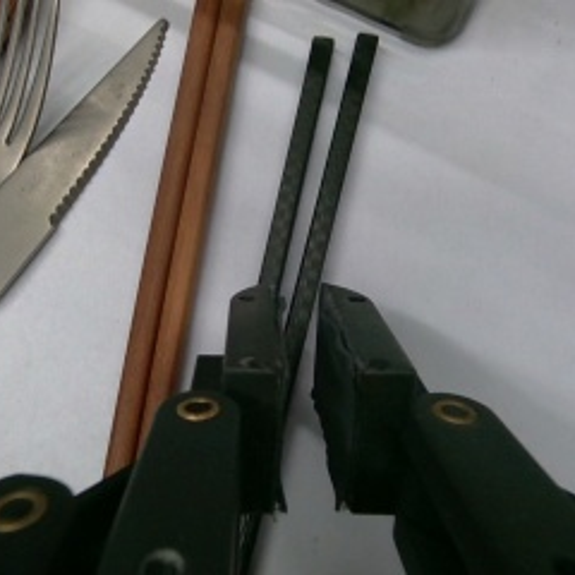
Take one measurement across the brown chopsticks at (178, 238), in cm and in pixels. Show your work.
True size ≈ 1.3 cm
Opposite edges: (150, 233), (202, 243)
Size in pixels = √((202 - 150)² + (243 - 233)²) = 53 px
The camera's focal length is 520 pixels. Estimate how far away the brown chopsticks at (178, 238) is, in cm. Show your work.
Distance from the camera = focal length × true size / size in pixels = 520 × 1.3 / 53 = 12.8 cm
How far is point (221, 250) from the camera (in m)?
0.130
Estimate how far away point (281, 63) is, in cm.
14.8
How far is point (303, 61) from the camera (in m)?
0.148
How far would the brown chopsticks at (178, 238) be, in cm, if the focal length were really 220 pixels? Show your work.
Distance from the camera = focal length × true size / size in pixels = 220 × 1.3 / 53 = 5.4 cm
